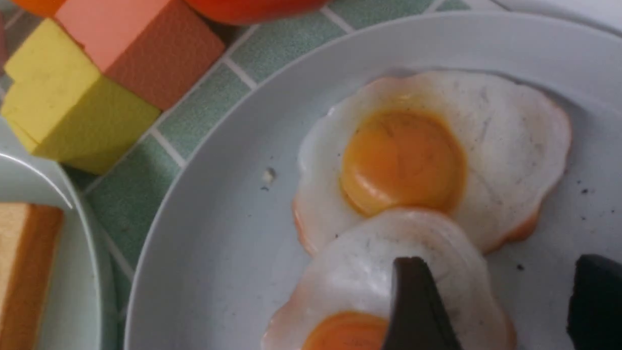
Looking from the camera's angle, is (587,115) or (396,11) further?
(396,11)

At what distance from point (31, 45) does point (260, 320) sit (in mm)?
128

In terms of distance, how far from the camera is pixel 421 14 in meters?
0.156

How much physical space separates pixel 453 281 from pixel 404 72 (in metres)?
0.077

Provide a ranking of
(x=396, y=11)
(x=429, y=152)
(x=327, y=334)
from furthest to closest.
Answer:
(x=396, y=11), (x=429, y=152), (x=327, y=334)

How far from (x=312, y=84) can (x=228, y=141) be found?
3.7cm

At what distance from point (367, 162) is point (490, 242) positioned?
4.5 centimetres

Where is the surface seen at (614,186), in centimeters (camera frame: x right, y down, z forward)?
(9.5, 0.4, 14.3)

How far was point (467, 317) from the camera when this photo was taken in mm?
120

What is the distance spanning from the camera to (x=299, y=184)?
16.2 cm

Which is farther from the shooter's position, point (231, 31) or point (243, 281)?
point (231, 31)

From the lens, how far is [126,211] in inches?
7.13

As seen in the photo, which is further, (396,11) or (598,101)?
(396,11)

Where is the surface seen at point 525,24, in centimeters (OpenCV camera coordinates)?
(6.9, -4.9, 14.8)

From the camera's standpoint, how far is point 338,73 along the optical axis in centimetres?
16.7

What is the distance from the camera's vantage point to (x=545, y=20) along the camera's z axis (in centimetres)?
14.3

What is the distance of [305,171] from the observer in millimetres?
162

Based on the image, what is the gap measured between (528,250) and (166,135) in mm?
141

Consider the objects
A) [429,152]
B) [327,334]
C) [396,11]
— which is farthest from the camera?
[396,11]

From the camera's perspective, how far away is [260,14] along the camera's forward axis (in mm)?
167

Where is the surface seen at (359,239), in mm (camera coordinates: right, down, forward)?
(14, 19, 135)

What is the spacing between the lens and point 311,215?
0.157m
